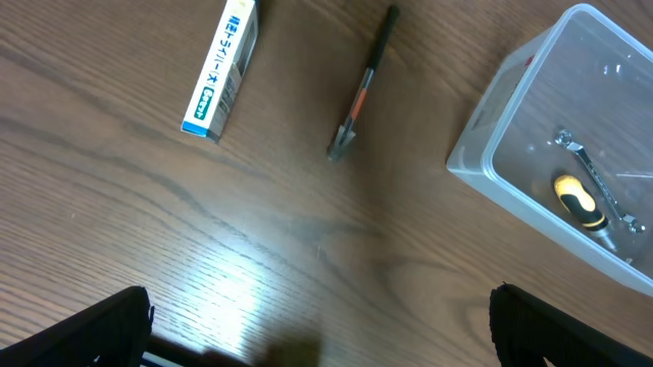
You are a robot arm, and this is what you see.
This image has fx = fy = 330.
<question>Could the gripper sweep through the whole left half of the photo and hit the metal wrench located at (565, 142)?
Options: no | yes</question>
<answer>no</answer>
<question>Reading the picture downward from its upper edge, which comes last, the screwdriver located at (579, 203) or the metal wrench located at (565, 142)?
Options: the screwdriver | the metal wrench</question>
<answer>the screwdriver</answer>
